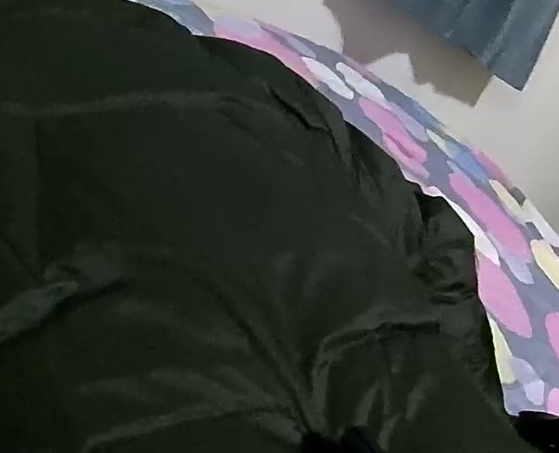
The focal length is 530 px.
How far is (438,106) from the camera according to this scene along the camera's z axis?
1228mm

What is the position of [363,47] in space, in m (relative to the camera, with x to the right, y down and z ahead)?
(0.181, -0.358, 1.010)

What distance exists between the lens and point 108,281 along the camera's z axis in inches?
4.65

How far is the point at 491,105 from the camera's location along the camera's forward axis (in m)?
1.319

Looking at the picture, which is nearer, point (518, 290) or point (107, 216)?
point (107, 216)

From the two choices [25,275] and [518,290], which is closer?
[25,275]

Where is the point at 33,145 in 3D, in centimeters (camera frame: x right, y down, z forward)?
(-6.9, -2.5, 13.9)

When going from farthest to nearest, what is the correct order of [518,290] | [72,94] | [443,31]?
1. [443,31]
2. [518,290]
3. [72,94]

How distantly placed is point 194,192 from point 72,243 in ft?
0.128

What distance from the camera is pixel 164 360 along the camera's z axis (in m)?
0.110

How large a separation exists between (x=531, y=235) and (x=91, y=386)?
30.76 inches

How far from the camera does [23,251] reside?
118 mm

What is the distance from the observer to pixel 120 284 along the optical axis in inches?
4.68

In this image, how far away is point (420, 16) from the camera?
88.1 centimetres

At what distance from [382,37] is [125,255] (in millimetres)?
1004

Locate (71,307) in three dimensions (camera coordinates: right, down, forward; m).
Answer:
(-0.047, 0.018, 0.111)

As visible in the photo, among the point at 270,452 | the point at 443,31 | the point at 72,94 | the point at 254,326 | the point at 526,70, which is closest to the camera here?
the point at 270,452

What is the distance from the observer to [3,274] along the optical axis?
4.47 inches

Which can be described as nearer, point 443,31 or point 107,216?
point 107,216

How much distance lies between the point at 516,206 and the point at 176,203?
32.42 inches

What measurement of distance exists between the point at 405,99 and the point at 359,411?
2.859 ft

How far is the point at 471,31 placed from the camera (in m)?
0.946

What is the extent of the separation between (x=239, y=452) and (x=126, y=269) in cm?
5.1
